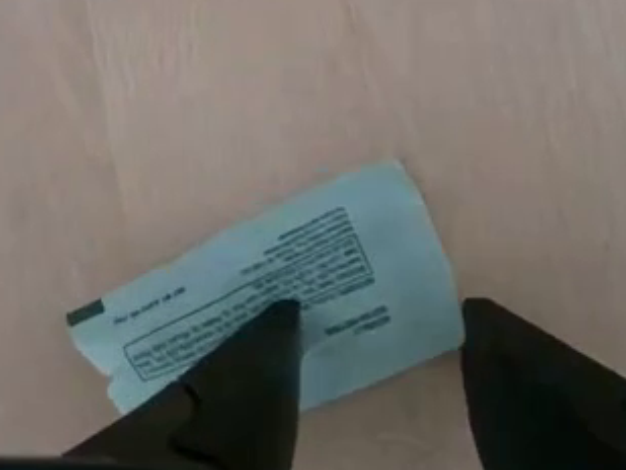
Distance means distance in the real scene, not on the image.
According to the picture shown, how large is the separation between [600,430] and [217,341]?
0.222 ft

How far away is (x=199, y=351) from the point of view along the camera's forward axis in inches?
4.56

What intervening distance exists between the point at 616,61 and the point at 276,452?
0.269ft

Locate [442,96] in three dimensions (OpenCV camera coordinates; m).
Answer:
(0.022, -0.024, 0.111)

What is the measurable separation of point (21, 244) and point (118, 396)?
0.034m

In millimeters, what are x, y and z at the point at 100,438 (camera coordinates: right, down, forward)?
(-21, 20, 64)

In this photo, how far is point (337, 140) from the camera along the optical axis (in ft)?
0.373

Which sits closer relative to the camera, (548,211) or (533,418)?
(533,418)

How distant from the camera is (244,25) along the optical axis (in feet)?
0.376

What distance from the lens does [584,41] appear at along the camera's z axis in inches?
4.27

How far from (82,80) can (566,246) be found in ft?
0.296

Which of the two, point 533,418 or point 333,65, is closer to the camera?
point 533,418

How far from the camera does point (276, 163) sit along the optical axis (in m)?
0.115

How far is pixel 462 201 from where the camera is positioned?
0.366 ft

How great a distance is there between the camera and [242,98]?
115mm

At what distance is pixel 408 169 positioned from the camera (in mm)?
112
